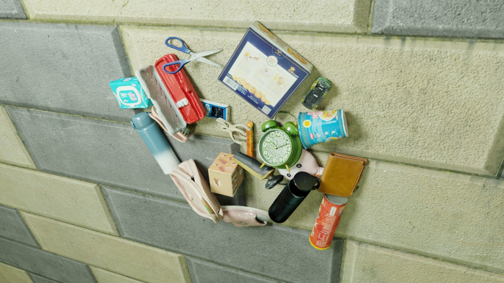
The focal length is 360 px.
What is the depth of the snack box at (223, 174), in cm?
112.0
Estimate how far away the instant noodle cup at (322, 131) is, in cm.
90.8
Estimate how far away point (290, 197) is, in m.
1.029
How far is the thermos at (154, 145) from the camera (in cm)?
117.5
